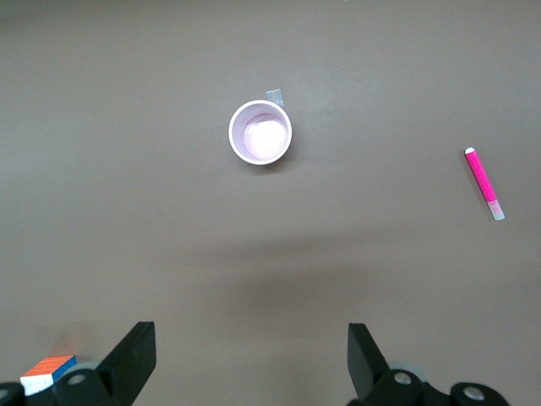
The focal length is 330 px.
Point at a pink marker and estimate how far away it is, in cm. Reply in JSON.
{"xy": [474, 161], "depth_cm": 53.3}
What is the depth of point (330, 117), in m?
0.547
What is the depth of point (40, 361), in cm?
64.4
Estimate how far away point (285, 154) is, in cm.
56.0
